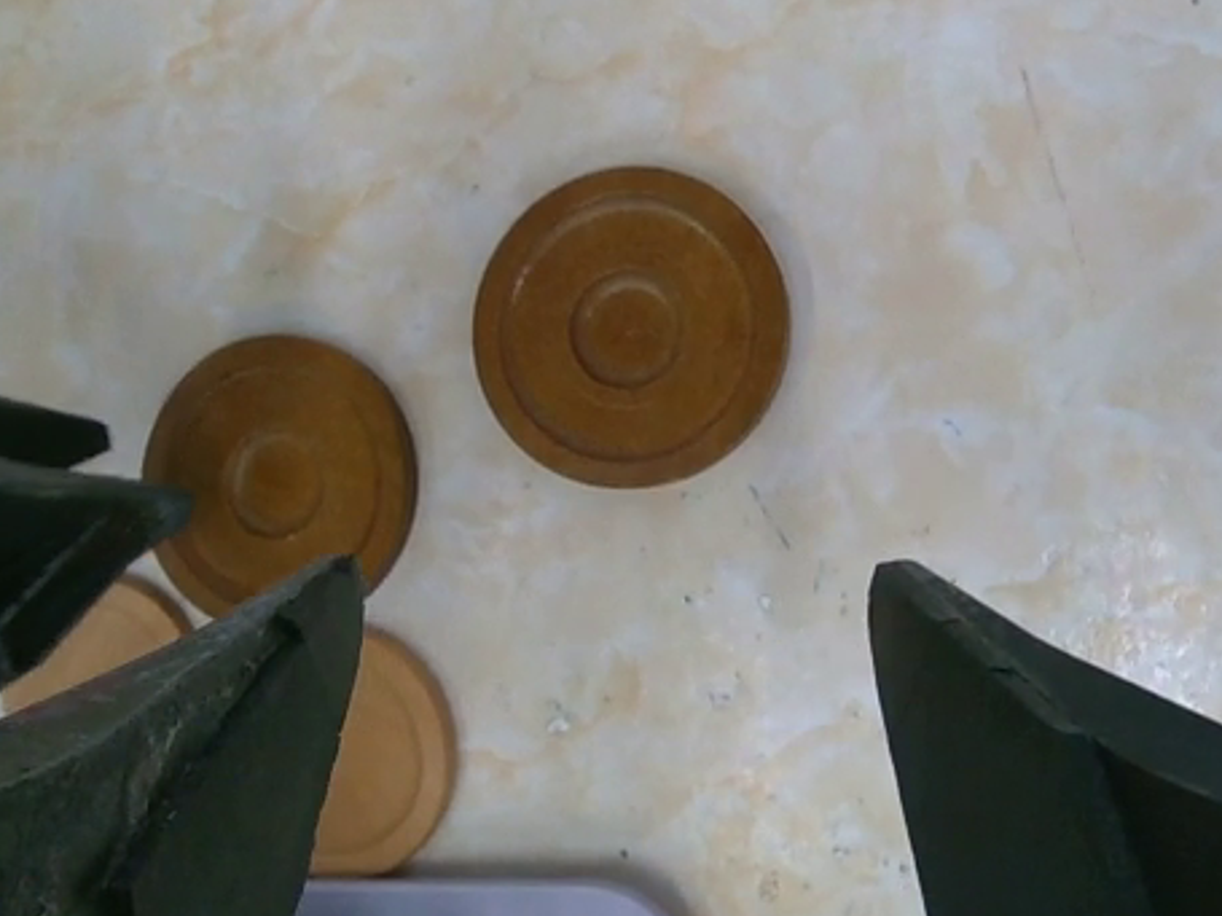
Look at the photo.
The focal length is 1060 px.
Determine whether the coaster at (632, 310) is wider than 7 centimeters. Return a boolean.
true
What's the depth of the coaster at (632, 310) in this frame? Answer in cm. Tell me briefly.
The coaster at (632, 310) sits 35.8 centimeters from the camera.
